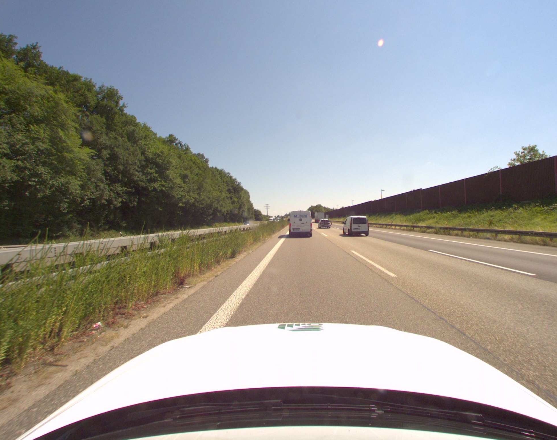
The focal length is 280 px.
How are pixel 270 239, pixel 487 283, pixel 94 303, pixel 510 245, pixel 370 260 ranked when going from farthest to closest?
pixel 270 239, pixel 510 245, pixel 370 260, pixel 487 283, pixel 94 303

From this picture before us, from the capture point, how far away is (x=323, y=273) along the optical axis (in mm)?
7742

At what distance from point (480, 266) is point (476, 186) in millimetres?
29175

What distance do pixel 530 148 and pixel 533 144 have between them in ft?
3.94

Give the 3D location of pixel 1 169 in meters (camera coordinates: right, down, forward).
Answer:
(-20.56, -3.74, 22.14)

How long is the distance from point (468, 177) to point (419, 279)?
33.6 meters

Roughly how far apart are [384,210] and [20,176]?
61727mm

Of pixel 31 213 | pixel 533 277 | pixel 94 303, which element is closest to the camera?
pixel 94 303

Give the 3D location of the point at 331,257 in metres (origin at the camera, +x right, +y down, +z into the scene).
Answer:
(2.10, 1.47, 10.78)

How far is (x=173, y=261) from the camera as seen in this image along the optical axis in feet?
24.3

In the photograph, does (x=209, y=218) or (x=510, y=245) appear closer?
(x=510, y=245)

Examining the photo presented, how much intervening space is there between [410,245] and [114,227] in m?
40.8

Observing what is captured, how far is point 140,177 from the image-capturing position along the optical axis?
137ft

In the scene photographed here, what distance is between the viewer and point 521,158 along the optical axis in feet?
141

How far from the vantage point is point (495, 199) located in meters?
28.0

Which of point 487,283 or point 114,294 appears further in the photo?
point 487,283

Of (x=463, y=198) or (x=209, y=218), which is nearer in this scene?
(x=463, y=198)

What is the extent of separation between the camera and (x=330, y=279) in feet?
22.5

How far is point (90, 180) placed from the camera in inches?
1284

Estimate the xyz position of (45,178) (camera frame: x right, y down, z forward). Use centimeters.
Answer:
(-2014, -360, 2554)

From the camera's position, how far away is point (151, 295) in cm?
588

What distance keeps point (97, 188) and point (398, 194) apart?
51.2 metres

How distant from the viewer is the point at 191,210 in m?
63.6
